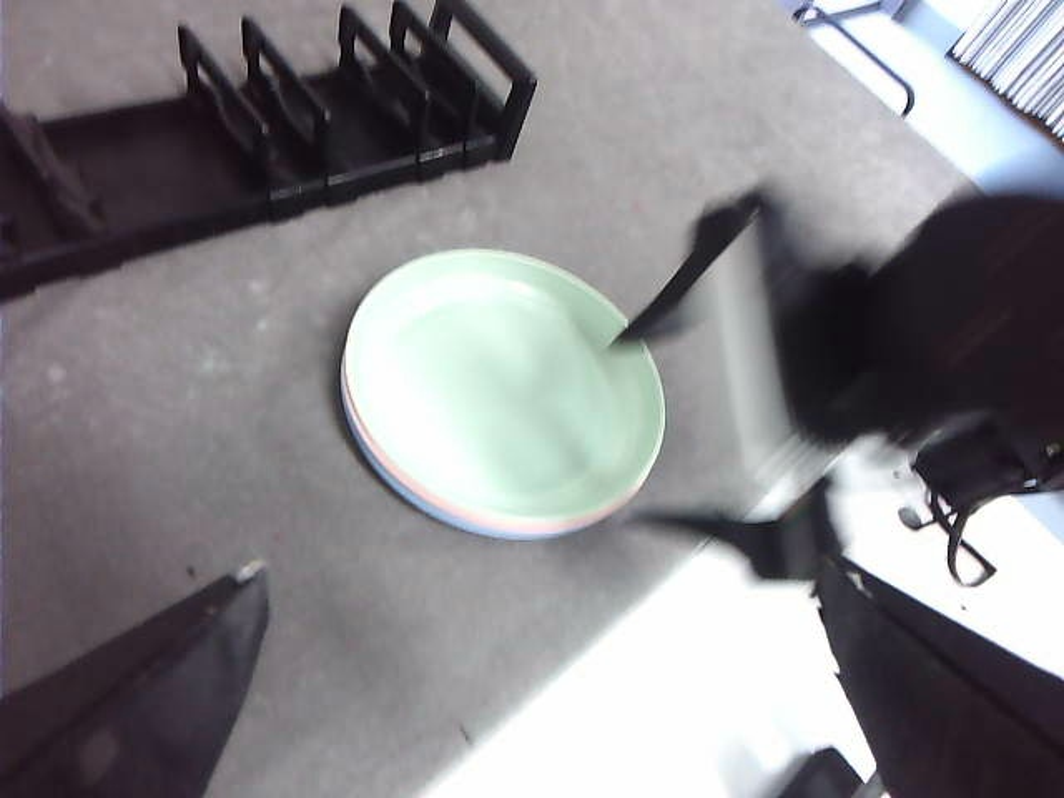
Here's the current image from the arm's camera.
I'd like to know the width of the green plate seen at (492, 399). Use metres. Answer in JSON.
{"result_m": 0.207}
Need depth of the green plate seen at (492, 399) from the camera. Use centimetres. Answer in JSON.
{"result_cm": 48.4}
